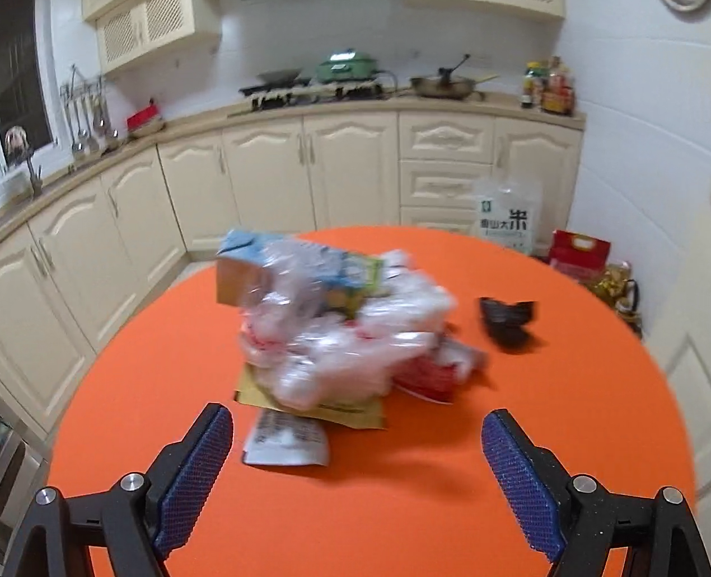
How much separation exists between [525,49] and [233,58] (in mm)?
1896

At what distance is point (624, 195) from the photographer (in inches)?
39.40

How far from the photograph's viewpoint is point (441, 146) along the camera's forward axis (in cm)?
150.2

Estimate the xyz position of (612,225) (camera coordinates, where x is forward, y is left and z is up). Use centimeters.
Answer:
(110.0, -98.9, 25.8)

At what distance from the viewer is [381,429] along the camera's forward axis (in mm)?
244

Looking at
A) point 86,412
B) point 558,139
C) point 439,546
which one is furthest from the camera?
point 558,139

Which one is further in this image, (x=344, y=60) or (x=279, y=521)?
(x=344, y=60)

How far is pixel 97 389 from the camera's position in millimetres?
278

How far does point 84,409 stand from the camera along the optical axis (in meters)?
0.257

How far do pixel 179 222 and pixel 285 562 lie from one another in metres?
2.158

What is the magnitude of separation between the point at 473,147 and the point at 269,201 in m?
1.067

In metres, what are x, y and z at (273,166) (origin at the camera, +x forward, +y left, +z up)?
(1.705, 0.416, 0.622)

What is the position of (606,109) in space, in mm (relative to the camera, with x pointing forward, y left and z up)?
(1028, -999, 737)

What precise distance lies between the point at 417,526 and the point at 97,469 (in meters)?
0.254

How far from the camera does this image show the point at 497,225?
5.065 feet

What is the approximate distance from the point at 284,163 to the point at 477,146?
937 mm

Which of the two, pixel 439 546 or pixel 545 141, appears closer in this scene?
pixel 439 546

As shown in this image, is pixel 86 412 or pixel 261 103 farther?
pixel 261 103

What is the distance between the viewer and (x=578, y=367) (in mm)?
268

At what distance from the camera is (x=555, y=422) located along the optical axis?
226 mm

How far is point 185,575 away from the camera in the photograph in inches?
5.93

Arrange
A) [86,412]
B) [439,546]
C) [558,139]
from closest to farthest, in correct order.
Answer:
[439,546] → [86,412] → [558,139]

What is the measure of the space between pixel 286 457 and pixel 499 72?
2.211m
